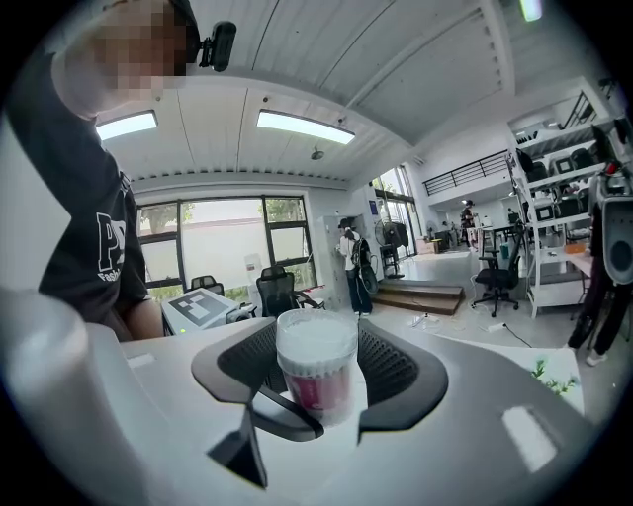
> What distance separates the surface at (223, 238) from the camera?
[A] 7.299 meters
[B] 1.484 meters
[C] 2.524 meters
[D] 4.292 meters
C
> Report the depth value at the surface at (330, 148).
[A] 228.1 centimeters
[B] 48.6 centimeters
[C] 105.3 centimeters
A
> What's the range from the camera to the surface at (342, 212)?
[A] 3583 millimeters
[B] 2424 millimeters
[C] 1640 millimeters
A
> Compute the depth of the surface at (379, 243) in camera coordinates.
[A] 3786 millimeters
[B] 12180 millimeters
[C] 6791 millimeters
A
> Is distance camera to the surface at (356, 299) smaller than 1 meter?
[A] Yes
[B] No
B
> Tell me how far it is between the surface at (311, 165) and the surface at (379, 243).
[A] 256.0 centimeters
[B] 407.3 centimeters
A
